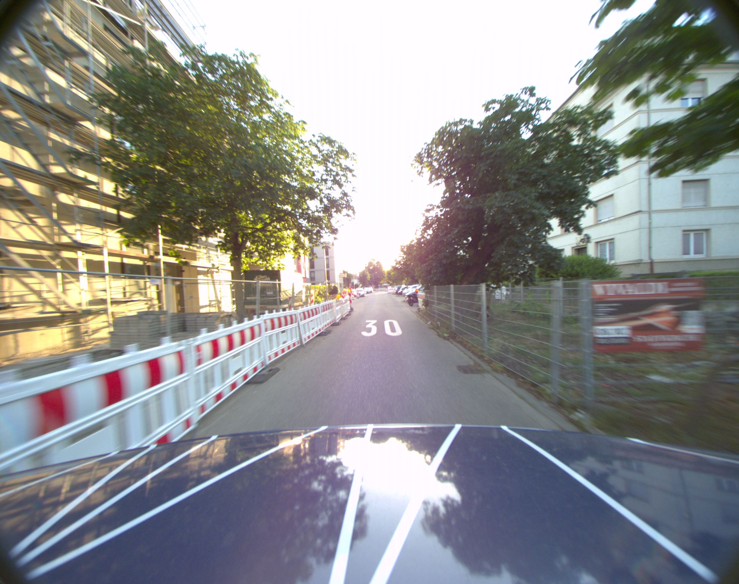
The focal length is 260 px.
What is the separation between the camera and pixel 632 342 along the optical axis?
2.96 meters

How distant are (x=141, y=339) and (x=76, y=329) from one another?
195 inches

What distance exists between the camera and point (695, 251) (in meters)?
16.0

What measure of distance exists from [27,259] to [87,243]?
1470 millimetres

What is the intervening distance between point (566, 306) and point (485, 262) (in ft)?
25.0

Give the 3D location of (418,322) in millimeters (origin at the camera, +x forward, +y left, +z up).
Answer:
(11882, -2202, -1287)

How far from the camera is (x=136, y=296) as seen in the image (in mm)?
12071

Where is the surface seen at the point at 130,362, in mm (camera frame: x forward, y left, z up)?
(6739, 6240, -1764)

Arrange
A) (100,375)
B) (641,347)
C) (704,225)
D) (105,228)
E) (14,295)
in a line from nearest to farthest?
1. (641,347)
2. (100,375)
3. (14,295)
4. (105,228)
5. (704,225)

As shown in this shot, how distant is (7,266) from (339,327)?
1024 centimetres

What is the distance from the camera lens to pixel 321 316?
9582 mm

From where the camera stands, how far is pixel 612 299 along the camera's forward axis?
2.93 meters

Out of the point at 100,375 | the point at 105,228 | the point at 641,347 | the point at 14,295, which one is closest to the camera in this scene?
the point at 641,347

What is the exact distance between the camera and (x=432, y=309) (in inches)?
437

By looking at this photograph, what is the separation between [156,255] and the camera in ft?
45.0

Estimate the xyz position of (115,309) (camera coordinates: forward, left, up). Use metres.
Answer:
(10.41, 10.26, -0.59)

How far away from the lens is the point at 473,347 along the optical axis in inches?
253

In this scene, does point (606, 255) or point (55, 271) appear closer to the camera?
point (55, 271)

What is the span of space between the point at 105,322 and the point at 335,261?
170 ft

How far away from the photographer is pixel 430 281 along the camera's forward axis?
10214 mm

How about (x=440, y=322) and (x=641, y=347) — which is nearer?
(x=641, y=347)

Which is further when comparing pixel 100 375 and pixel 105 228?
pixel 105 228

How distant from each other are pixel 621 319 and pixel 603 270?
1610 cm
